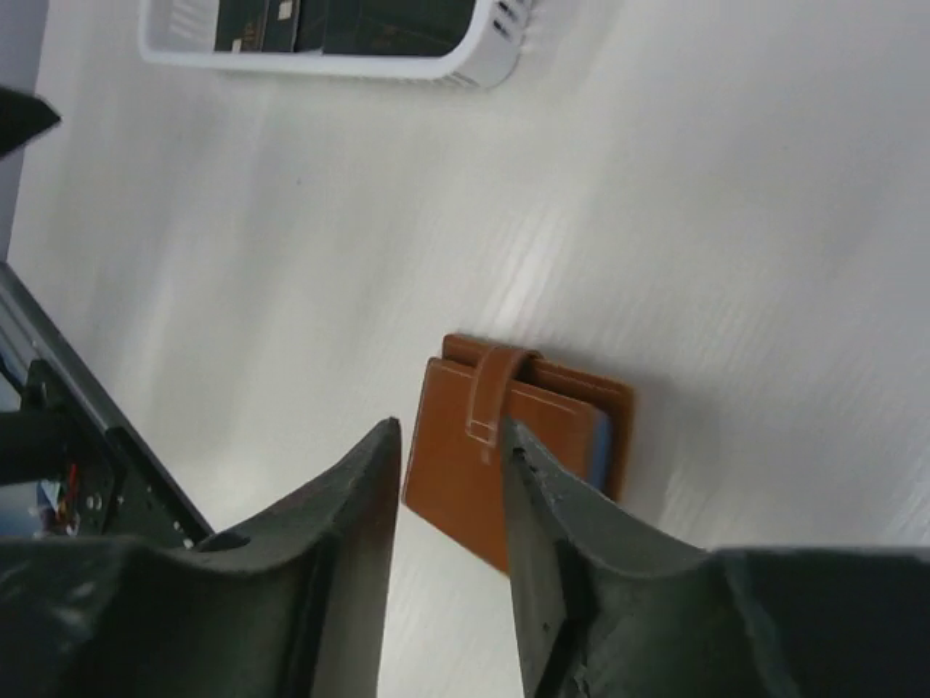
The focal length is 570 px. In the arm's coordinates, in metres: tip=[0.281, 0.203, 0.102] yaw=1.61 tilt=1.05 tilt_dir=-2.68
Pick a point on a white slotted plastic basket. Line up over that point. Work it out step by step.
White slotted plastic basket: pixel (176, 28)
Spot straight below the gripper: (556, 417)
Error right in the picture ≈ -0.263 m
Error up in the picture ≈ 0.234 m
Picture right, in the arm's axes = (cos(yaw), sin(yaw)) = (cos(1.61), sin(1.61)) = (-0.039, 0.999)
Picture up, in the arm's axes = (-sin(yaw), cos(yaw)) = (-0.999, -0.039)
Move = error right × picture right + error up × picture up = -0.263 × (-0.039, 0.999) + 0.234 × (-0.999, -0.039) = (-0.224, -0.272) m
New position = tip + move = (0.281, 0.203) + (-0.224, -0.272) = (0.057, -0.069) m
Length of the move = √((-0.224)² + (-0.272)²) = 0.352 m
Lined up before the move (within 0.02 m)? 0.352 ≥ 0.02, so no
